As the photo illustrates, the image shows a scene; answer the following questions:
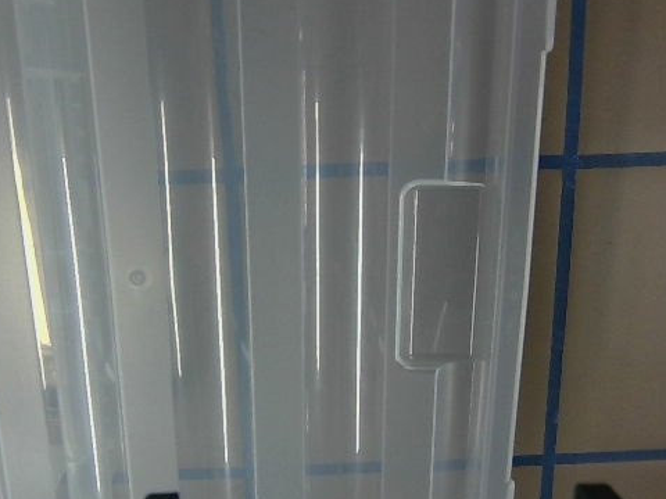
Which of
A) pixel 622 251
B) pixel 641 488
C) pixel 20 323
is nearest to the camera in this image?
pixel 20 323

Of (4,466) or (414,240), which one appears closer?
(414,240)

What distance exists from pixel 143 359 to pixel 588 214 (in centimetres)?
32.7

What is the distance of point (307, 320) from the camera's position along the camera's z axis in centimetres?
41.9

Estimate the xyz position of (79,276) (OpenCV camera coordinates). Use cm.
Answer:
(-16.0, 1.7, 40.6)

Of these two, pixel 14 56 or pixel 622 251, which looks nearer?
pixel 14 56

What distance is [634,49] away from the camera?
0.44 metres

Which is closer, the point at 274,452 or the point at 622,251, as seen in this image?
the point at 274,452

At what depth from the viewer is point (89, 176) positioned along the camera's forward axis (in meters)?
0.39

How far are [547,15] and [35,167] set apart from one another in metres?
0.30

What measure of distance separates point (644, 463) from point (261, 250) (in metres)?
0.36

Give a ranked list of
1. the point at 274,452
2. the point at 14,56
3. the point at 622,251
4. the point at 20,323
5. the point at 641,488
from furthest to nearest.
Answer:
the point at 641,488 > the point at 622,251 > the point at 274,452 > the point at 20,323 > the point at 14,56

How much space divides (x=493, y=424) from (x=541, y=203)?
18.3 cm

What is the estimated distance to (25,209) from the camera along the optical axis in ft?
1.30

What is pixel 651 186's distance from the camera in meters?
0.47

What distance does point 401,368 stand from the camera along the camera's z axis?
0.42 meters

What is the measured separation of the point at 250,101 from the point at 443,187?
0.12m

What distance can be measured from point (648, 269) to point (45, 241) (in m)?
0.42

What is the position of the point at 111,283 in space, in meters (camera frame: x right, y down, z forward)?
(-0.138, 0.021, 0.400)

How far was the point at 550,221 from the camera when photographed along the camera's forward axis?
471mm

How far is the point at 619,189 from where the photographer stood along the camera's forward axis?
0.47m

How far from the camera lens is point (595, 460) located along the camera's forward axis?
0.52m

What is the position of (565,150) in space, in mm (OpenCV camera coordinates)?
(164, -70, 459)
